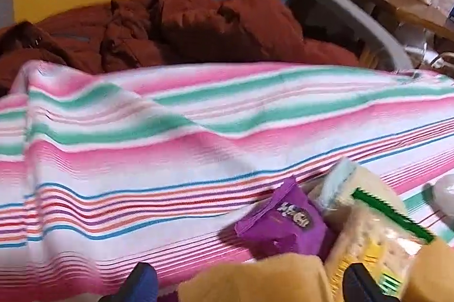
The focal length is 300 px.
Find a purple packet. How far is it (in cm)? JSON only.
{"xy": [287, 225], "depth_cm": 16.4}
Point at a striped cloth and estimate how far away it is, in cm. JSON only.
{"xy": [12, 212], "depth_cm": 14.6}
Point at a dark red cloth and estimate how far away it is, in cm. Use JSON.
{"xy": [175, 24], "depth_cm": 38.1}
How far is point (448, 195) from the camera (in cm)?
22.8
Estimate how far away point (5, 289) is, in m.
0.120
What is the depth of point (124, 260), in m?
0.152
